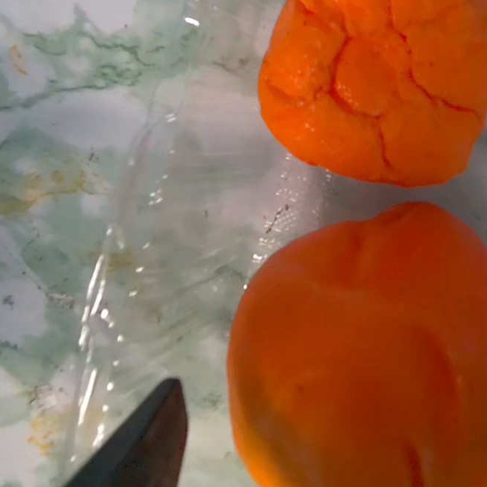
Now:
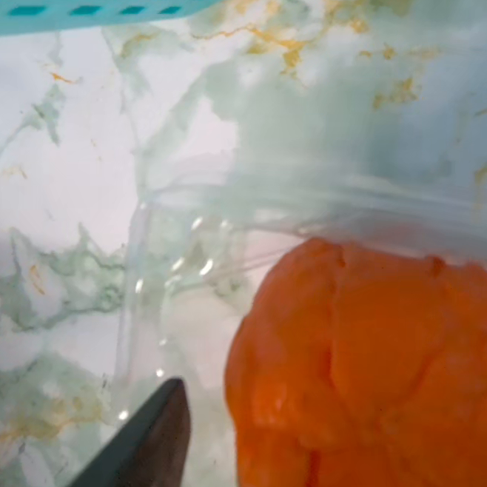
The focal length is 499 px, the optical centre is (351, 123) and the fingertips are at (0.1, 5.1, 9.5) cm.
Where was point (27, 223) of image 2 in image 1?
[10, 3]
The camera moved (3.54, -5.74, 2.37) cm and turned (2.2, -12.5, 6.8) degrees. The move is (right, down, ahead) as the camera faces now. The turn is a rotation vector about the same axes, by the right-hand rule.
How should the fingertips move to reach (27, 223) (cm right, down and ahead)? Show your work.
Match in image 1: (10, 3)
Lens distortion: small, but non-square pixels can throw off triangulation
Estimated depth: about 19.1 cm
Right of the camera: about -12.5 cm
Down from the camera: about 3.6 cm
From the fingertips = (right, down, depth) - fingertips = (-12.5, 3.6, 19.1) - (0.1, 5.1, 9.5) = (-12.6, -1.5, 9.6) cm
Between the fingers? no
